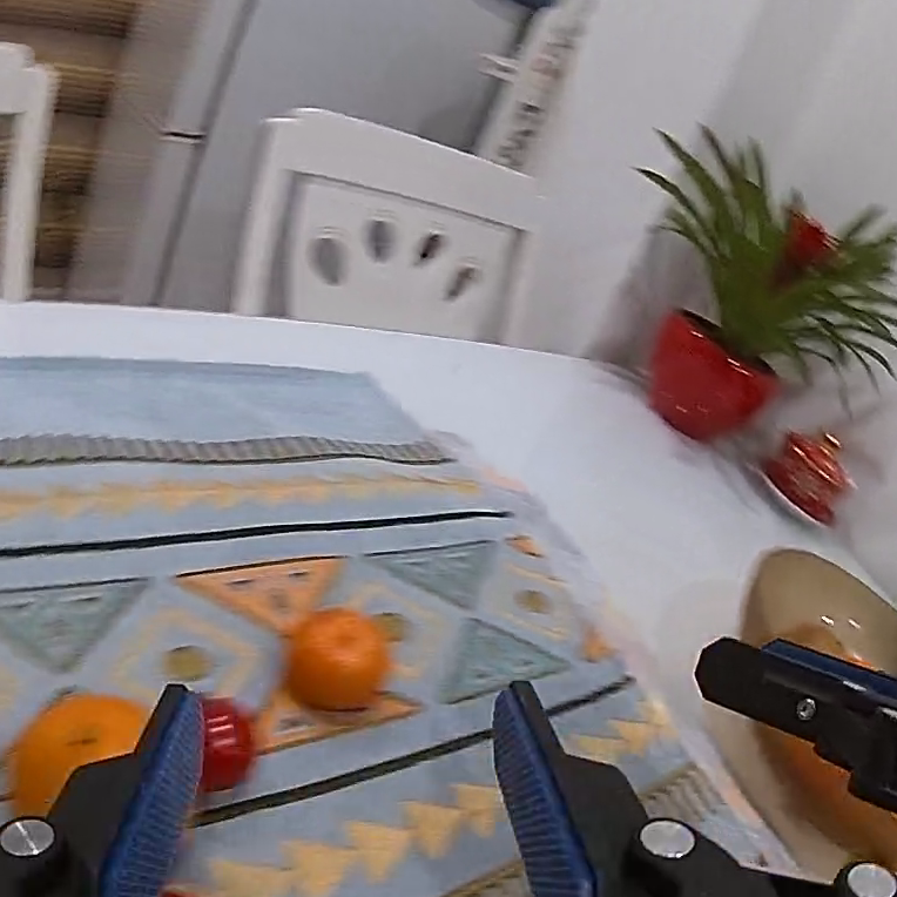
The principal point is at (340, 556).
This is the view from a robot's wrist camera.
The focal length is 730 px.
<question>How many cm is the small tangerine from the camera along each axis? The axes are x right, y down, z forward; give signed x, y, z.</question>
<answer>[-0.3, 5.3, 28.4]</answer>
